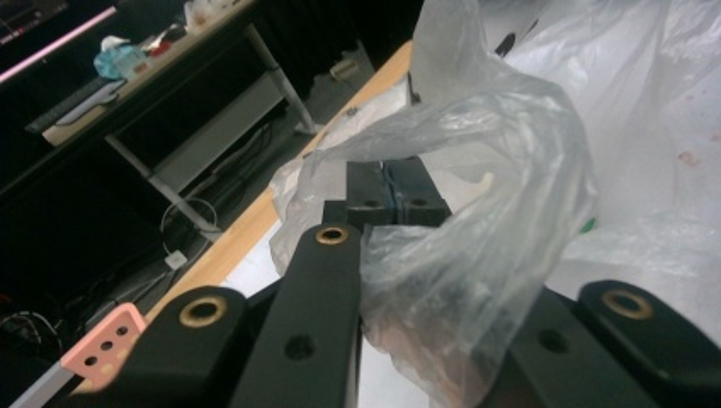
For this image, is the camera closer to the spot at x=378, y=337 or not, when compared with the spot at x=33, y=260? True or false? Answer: true
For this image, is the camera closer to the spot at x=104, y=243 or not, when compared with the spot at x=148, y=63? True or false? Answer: false
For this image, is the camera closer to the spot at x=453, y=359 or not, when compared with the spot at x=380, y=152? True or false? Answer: true
